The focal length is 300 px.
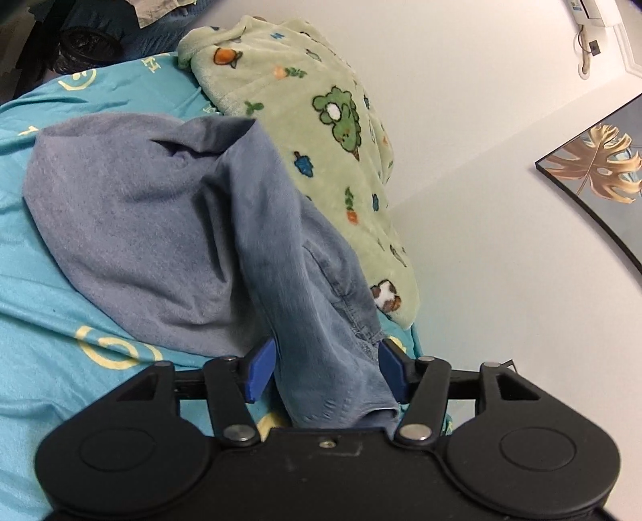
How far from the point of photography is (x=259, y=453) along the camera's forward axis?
53 millimetres

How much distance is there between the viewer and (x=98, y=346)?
0.526ft

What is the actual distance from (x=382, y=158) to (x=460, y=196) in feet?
1.278

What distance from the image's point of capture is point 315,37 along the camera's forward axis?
75.1cm

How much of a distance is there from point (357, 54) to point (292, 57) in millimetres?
528

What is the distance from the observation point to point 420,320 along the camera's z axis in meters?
0.952

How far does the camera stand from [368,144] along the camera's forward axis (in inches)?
29.16

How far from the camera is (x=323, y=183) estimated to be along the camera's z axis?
0.595 m

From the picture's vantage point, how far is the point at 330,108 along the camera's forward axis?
61.0cm

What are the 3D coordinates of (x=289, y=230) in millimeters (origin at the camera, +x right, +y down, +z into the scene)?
(-31, -36, 237)

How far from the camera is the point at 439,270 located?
3.341ft

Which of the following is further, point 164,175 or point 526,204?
point 526,204

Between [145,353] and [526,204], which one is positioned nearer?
[145,353]

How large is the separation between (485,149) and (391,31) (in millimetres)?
697

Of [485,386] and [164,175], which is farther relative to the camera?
[164,175]

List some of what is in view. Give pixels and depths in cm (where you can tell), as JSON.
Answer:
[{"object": "green fleece blanket", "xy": [321, 120], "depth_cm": 59.4}, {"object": "teal bedsheet", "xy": [48, 361]}]

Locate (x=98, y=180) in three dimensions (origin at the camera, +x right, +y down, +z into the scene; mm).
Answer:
(-197, -81, 190)

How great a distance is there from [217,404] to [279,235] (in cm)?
17.6
